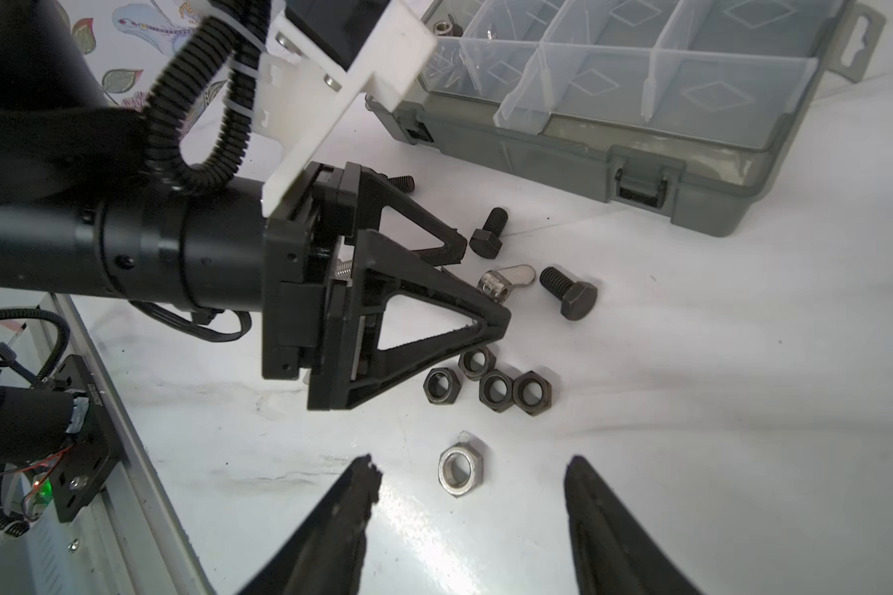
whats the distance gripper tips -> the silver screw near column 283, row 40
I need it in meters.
The Euclidean distance from the gripper fingertips to the silver screw near column 283, row 40 is 0.142 m.
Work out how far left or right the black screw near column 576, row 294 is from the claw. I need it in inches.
To be in line with the black screw near column 576, row 294, the fingertips should slide 2.6 in right.
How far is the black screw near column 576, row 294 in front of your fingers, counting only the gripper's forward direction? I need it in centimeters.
Counting only the direction the gripper points, the black screw near column 576, row 294 is ahead of the jaw tips by 10.5 cm.
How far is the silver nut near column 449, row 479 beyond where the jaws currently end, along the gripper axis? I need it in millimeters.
Along where the gripper points, the separation between its tips and the silver nut near column 449, row 479 is 62 mm.
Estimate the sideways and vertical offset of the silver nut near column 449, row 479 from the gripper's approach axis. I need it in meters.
To line the gripper up with the silver nut near column 449, row 479 in its own frame, it should move 0.007 m left and 0.093 m down.
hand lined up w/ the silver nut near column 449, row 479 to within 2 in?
No
